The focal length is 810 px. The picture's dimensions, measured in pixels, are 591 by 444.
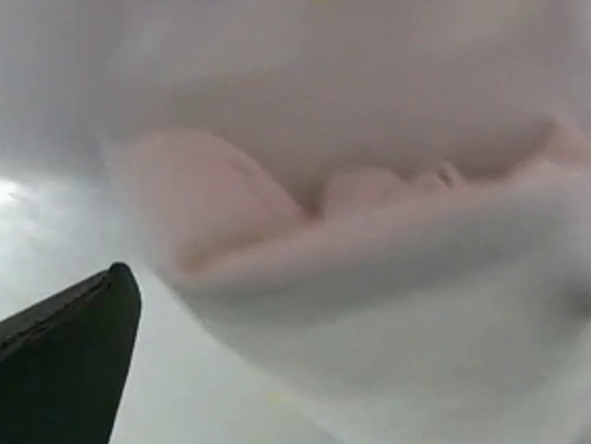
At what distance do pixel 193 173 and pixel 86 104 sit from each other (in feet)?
0.079

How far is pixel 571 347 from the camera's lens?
14.4 centimetres

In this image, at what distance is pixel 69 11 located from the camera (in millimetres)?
149

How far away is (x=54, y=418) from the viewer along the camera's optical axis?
0.397 feet

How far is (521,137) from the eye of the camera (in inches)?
7.41

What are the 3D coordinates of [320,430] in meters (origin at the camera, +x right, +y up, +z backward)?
(0.007, -0.058, -0.228)

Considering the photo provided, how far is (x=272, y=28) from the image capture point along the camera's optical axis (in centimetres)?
15.9

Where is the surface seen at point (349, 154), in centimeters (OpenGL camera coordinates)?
(1.2, 1.5, -17.9)

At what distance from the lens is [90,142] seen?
163mm

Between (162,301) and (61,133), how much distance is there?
0.047m

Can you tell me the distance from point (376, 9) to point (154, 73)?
4.5 centimetres

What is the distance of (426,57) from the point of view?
17.0 centimetres

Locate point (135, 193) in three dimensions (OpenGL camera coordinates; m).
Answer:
(-0.032, 0.006, -0.169)

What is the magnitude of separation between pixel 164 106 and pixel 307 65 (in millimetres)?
29

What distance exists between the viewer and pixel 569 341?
14.3 cm

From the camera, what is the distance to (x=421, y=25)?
0.166 metres

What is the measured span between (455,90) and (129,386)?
10.4 cm

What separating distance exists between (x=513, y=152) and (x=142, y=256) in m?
0.089
